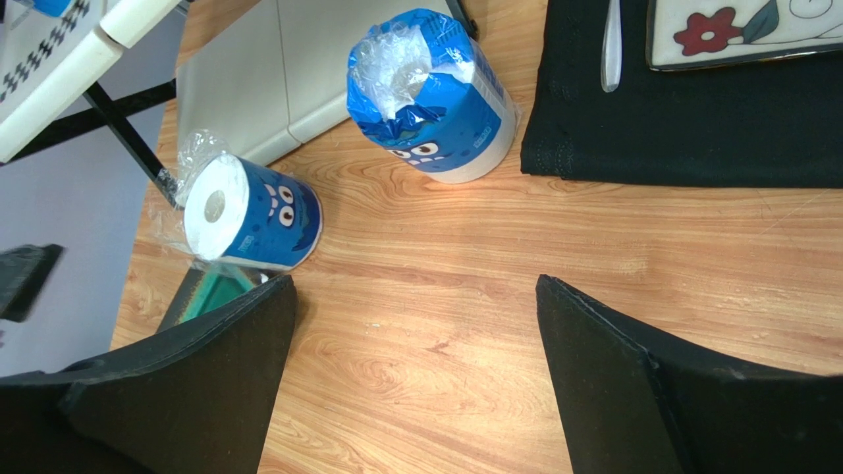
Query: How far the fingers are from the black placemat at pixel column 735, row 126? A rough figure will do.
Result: 28 cm.
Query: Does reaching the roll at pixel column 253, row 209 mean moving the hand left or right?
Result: Left.
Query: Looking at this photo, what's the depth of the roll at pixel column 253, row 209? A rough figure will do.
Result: 41 cm.
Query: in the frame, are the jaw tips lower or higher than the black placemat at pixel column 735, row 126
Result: Lower.
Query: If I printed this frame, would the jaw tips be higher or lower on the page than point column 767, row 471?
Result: Higher.
